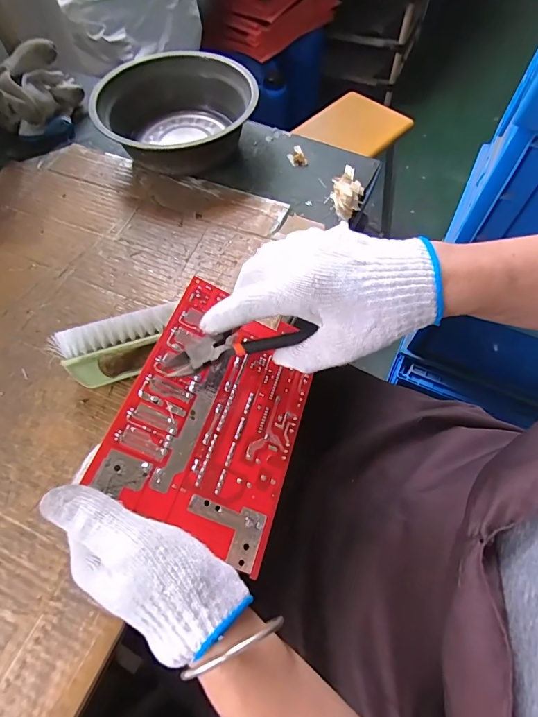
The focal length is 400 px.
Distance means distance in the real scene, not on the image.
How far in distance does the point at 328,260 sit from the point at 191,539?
7.32 inches

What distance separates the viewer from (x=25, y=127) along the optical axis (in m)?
0.502

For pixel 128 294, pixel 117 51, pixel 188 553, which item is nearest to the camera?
pixel 188 553

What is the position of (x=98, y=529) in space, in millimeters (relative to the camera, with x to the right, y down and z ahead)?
(-94, 94, 218)

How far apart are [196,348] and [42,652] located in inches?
8.96

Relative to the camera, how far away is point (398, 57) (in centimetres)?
167.7

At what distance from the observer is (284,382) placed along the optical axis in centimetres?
33.1

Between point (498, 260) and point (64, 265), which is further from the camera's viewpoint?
point (64, 265)

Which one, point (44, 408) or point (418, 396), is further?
point (418, 396)

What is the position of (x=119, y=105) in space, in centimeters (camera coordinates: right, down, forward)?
(-18.1, -30.6, 47.9)

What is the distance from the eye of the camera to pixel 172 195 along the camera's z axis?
466mm

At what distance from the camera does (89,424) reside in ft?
1.118

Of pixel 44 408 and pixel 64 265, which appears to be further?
pixel 64 265

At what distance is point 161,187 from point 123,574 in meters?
0.414

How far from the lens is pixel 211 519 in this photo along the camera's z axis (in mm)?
268

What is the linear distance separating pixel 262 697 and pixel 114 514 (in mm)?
126

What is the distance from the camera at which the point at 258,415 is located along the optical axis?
0.312 metres

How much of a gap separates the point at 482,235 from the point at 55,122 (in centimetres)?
58.3

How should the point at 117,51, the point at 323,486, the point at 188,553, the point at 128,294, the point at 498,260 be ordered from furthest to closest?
the point at 117,51 → the point at 323,486 → the point at 128,294 → the point at 498,260 → the point at 188,553

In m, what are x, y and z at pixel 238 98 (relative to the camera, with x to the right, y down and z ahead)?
(-0.038, -0.326, 0.496)

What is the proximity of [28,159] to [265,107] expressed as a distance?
3.589 feet

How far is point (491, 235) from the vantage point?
534 mm

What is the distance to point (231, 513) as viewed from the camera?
27.4 centimetres
